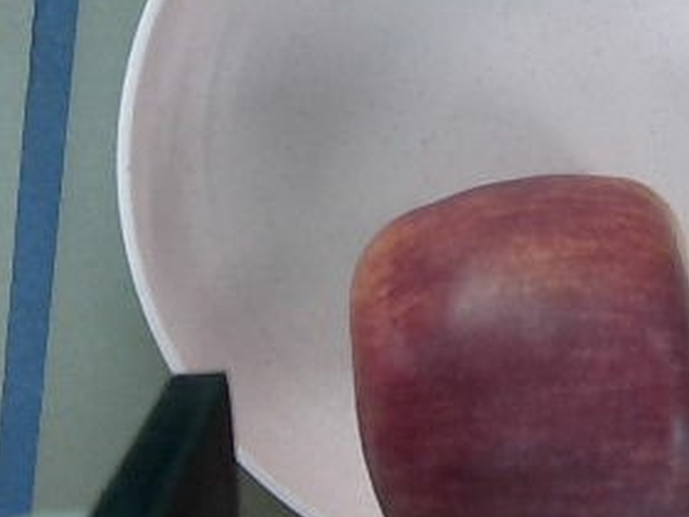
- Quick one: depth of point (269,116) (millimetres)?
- 257mm
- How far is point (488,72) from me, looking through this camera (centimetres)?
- 25.2cm
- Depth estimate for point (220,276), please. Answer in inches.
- 10.5in
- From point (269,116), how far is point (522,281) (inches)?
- 3.2in
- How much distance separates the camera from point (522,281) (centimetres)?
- 20.2cm
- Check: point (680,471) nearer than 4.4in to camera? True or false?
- false
